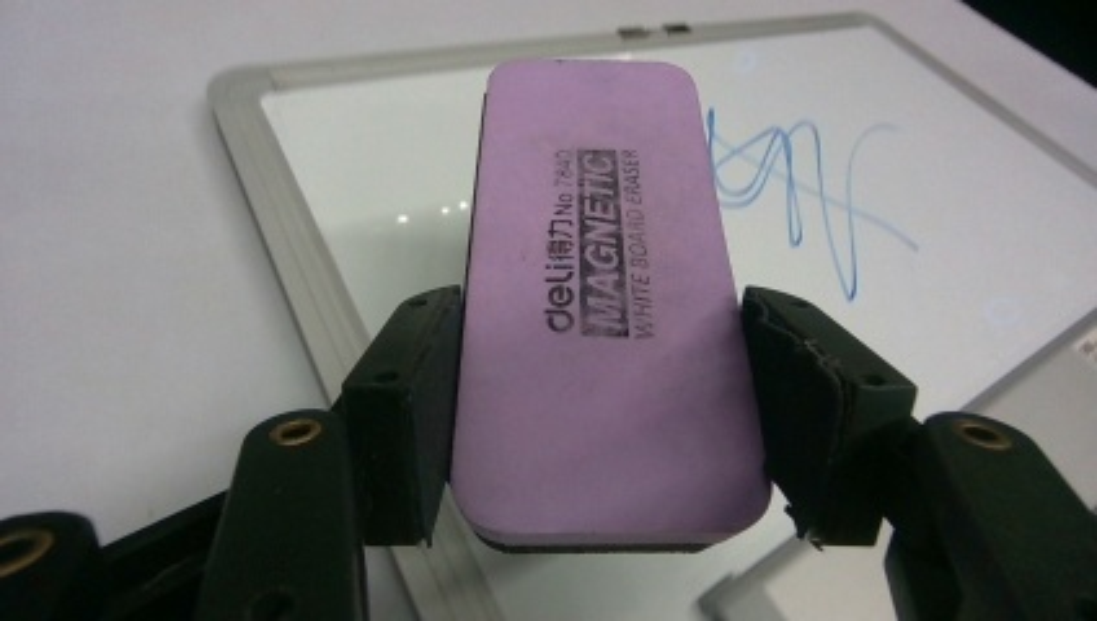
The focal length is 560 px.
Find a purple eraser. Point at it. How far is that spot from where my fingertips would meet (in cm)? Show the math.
Where the fingertips would meet: at (596, 348), depth ≈ 11.4 cm
Purple eraser: at (606, 438), depth ≈ 8.5 cm
Ahead = object depth - fingertip depth = 8.5 - 11.4 = -2.9 cm
Right of the fingertips ≈ -0.1 cm
Down from the fingertips ≈ 1.2 cm
Total distance = sqrt(ahead^2 + right^2 + down^2) = sqrt((-2.9)^2 + (-0.1)^2 + 1.2^2) = 3.1 cm
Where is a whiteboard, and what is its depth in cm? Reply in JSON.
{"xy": [909, 210], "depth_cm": 27.9}
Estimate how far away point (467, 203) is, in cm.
21.4
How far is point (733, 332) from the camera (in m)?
0.095
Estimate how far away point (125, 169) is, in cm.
19.6
